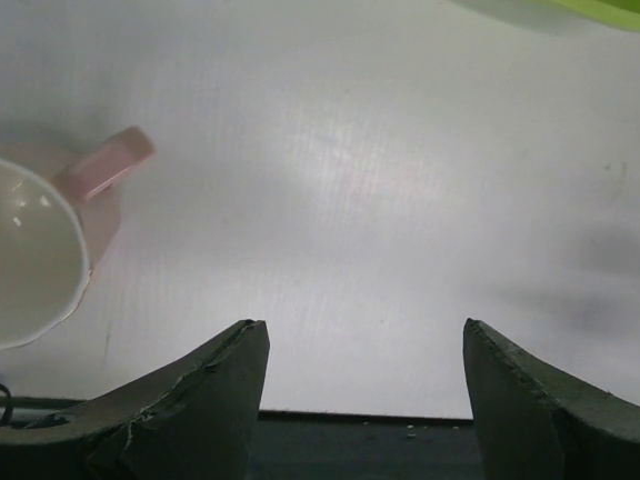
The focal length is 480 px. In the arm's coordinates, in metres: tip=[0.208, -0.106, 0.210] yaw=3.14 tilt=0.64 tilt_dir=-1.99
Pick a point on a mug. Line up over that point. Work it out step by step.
Mug: pixel (7, 208)
Where the gripper would land: (284, 218)
Gap right in the image: about -0.163 m
Gap up in the image: about 0.015 m
Image right, in the arm's axes = (cos(yaw), sin(yaw)) = (cos(3.14), sin(3.14)) = (-1.000, 0.002)
Image up, in the arm's axes = (-sin(yaw), cos(yaw)) = (-0.002, -1.000)
Move = gap right * image right + gap up * image up = -0.163 * (-1.000, 0.002) + 0.015 * (-0.002, -1.000) = (0.163, -0.015) m
New position = tip + move = (0.208, -0.106) + (0.163, -0.015) = (0.371, -0.121) m
Length of the move = sqrt(0.163^2 + (-0.015)^2) = 0.164 m
Lined up to begin with (within 0.02 m)? 0.164 >= 0.02, so no
